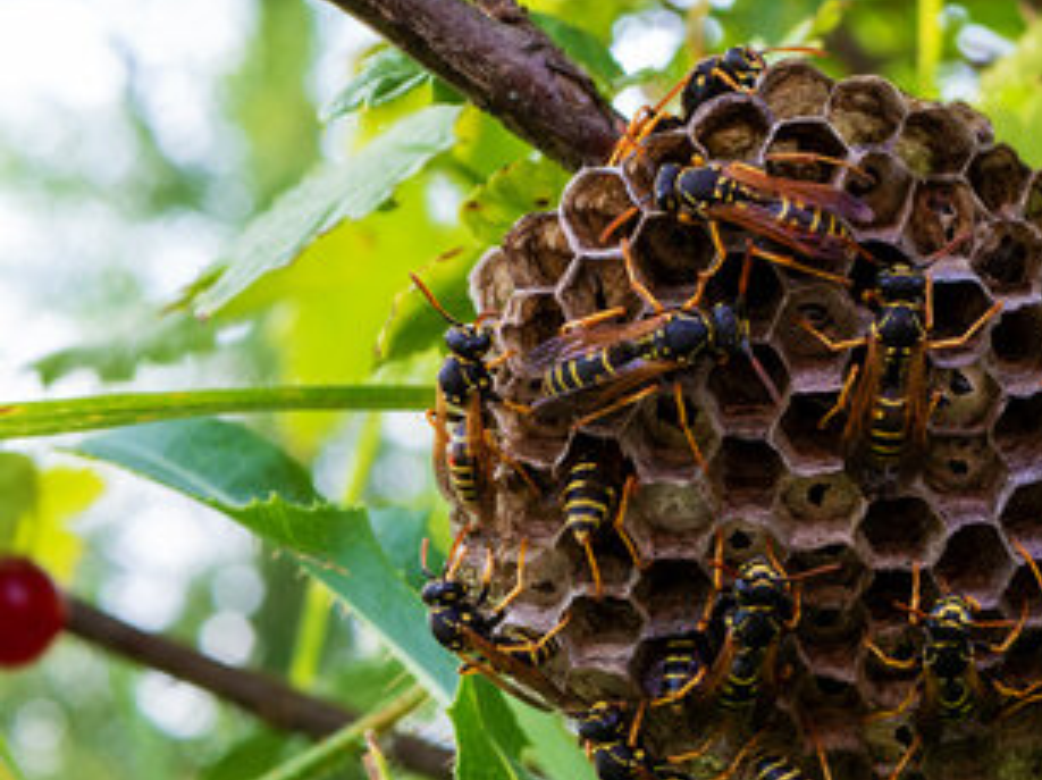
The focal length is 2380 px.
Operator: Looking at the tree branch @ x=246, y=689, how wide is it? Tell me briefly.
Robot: Just about 0.004 meters.
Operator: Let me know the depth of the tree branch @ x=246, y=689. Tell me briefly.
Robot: Approximately 0.253 meters.
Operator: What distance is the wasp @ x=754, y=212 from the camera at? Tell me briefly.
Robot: Depth: 0.172 meters.
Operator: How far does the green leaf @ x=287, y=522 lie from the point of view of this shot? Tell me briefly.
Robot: The camera is 0.208 meters from the green leaf @ x=287, y=522.
